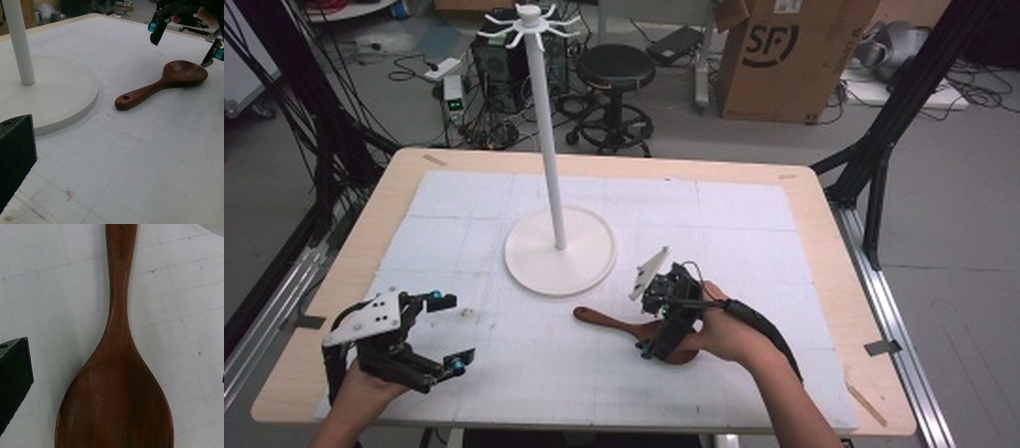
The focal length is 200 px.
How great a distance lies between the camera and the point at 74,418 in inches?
4.92

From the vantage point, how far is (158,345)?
144 millimetres

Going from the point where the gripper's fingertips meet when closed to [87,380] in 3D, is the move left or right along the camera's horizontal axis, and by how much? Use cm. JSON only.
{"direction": "left", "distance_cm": 2.1}

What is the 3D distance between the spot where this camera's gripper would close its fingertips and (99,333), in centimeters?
3.1

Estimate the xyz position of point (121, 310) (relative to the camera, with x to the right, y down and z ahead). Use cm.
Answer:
(0.6, -1.7, 13.2)

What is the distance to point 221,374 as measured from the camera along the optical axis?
0.144 metres

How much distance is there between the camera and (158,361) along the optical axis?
0.471ft

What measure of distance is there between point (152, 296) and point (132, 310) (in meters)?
0.018

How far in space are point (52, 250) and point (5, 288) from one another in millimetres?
43

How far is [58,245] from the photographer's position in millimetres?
144

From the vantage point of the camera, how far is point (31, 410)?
0.129 metres

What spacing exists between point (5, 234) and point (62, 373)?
0.107 meters

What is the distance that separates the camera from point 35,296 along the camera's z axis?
139 millimetres

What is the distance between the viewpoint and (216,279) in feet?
0.501

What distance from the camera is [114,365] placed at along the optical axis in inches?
5.11

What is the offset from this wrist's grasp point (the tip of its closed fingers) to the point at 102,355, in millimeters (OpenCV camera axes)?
(-11, 6, 16)

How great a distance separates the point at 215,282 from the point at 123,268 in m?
0.071

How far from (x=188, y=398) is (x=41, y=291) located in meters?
0.125

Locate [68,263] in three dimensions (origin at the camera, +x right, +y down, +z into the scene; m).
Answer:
(-0.031, -0.051, 0.143)

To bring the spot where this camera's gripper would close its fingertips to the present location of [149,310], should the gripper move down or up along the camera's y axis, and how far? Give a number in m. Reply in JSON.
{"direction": "up", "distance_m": 0.025}

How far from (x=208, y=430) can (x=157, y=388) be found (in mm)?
48

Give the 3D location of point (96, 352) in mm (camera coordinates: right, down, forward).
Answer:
(-10, 10, 129)
